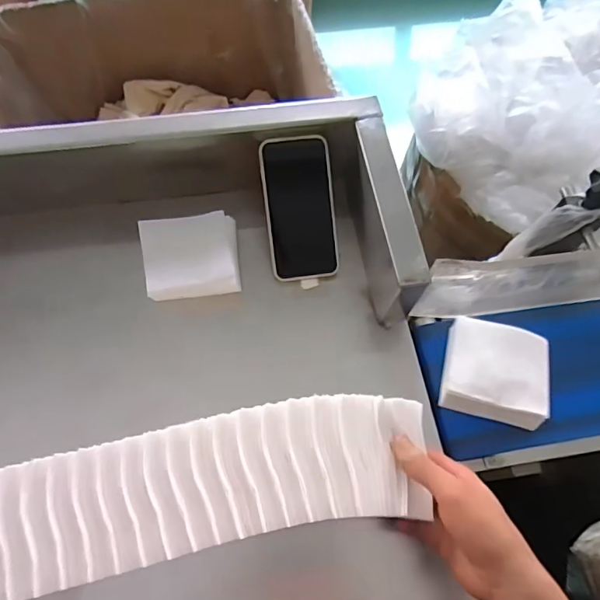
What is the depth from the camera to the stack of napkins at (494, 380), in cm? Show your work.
Edges: (443, 362), (549, 384)
Physical size across the view ≈ 11.2 cm
Apparent size = √((549 − 443)² + (384 − 362)²) = 108 px
Focal length ≈ 480 px
Distance from the camera = focal length × physical size ÷ apparent size = 480 × 11.2 ÷ 108 = 49.8 cm
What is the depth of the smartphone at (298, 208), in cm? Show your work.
Edges: (291, 137), (304, 280)
Physical size across the view ≈ 16.1 cm
Apparent size = √((304 − 291)² + (280 − 137)²) = 144 px
Distance from the camera = focal length × physical size ÷ apparent size = 480 × 16.1 ÷ 144 = 53.7 cm
